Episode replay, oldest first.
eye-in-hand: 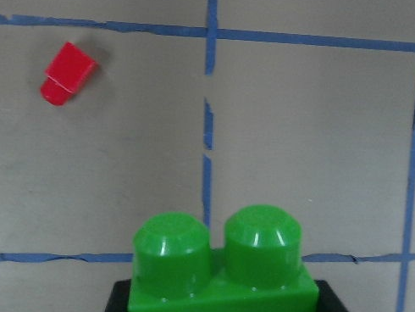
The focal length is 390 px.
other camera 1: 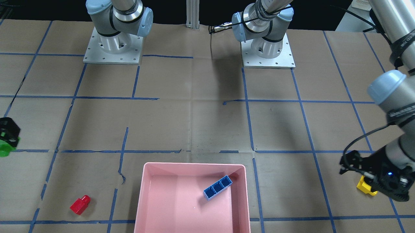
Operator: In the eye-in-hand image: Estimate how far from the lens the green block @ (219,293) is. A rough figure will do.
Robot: 131 millimetres
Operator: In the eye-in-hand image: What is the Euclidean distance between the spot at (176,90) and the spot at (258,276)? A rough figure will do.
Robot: 299 millimetres
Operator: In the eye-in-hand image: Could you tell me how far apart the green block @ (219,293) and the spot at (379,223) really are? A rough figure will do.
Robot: 384 millimetres
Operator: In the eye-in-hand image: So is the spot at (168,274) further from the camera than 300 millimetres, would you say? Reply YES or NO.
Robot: NO
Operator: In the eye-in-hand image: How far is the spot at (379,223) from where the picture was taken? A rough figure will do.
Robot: 460 millimetres
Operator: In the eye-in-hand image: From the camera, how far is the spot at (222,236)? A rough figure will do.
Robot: 436 millimetres
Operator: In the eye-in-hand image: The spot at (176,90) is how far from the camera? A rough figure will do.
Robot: 406 millimetres
